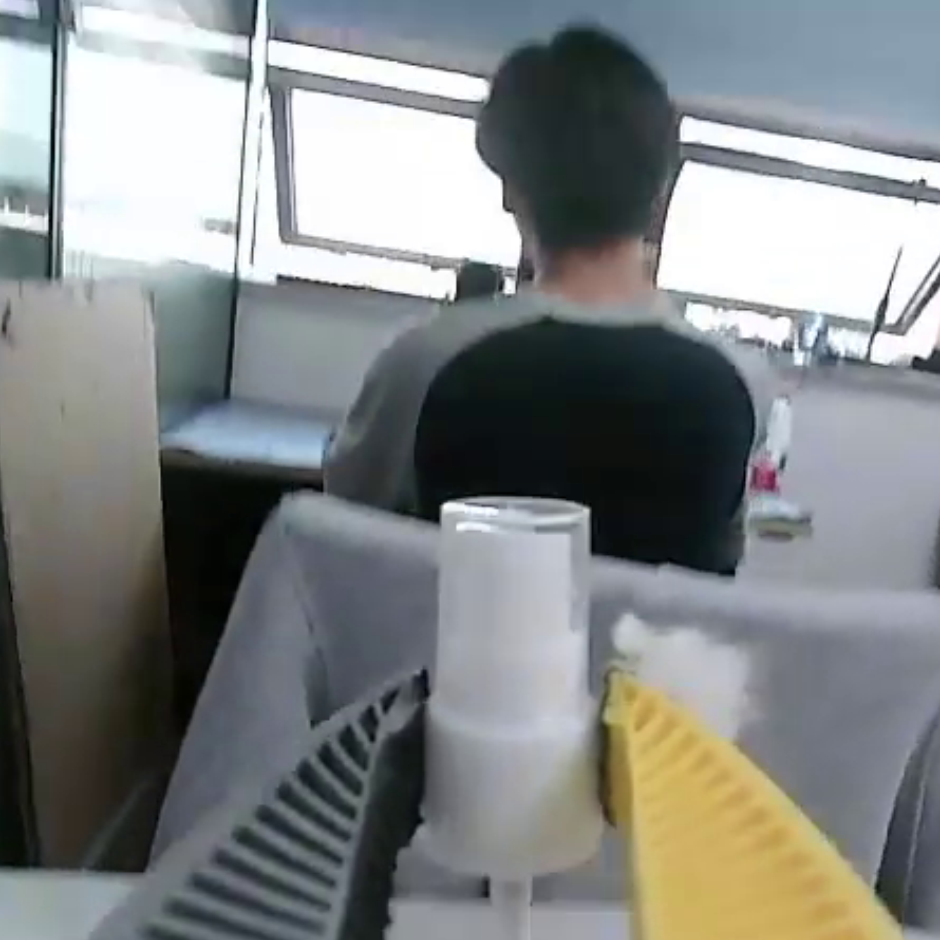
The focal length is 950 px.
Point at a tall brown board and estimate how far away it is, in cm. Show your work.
Pixel: (64, 343)
Opposite edges: (65, 284), (94, 839)
Span in pixels = sqrt((94 - 65)^2 + (839 - 284)^2) = 556 px
Physical span: about 77.5 cm
Distance = focal length * physical span / span in pixels = 950 * 77.5 / 556 = 132.4 cm
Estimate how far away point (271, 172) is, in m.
2.090
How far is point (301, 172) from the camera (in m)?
2.090
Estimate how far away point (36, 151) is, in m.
1.107
